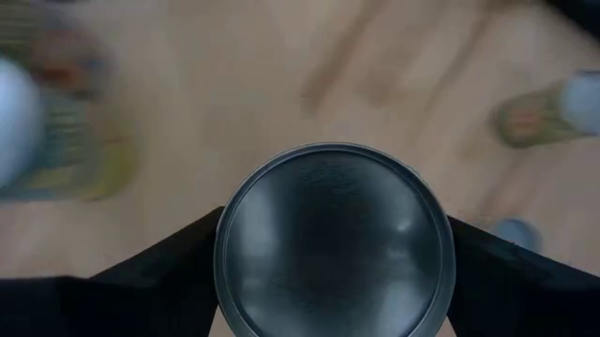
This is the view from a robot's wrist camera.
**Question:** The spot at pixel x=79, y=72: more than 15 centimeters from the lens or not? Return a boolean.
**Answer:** True

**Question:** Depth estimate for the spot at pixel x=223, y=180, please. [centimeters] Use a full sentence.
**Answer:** From where the picture was taken, the spot at pixel x=223, y=180 is about 22.0 centimeters away.

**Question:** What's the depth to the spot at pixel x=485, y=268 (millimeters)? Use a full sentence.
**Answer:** The spot at pixel x=485, y=268 has a depth from the camera of 71 millimeters.

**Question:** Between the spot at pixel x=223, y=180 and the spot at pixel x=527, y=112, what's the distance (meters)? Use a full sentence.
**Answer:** The Euclidean distance from the spot at pixel x=223, y=180 to the spot at pixel x=527, y=112 measures 0.354 meters.

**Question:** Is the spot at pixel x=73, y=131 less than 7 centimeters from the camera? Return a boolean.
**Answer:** False

